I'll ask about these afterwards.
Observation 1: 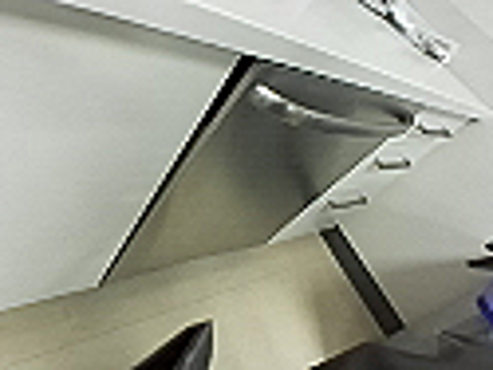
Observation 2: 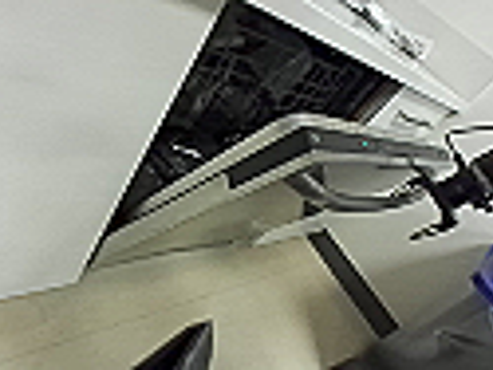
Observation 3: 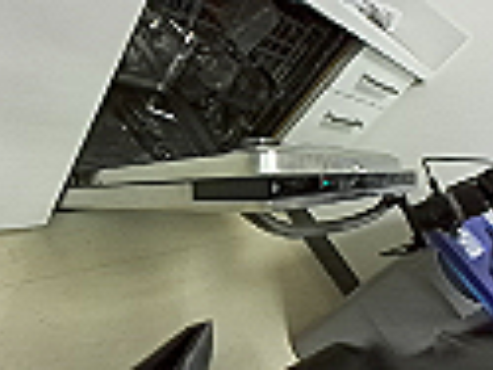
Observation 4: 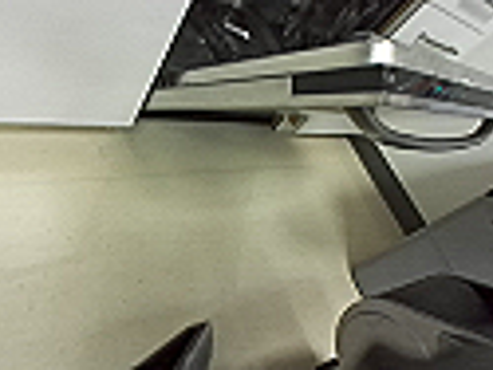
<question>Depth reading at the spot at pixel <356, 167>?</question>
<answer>156.8cm</answer>
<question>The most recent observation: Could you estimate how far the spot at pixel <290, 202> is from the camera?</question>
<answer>130.1cm</answer>
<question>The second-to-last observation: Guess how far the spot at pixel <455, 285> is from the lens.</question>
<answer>82.7cm</answer>
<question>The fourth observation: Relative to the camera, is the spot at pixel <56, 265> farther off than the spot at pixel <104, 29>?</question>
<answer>yes</answer>
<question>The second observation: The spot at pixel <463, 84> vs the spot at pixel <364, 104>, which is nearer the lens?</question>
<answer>the spot at pixel <364, 104></answer>
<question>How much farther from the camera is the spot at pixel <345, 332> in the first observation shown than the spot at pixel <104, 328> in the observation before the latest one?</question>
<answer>53.5cm</answer>
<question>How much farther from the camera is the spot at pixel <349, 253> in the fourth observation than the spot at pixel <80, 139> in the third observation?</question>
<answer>53.9cm</answer>
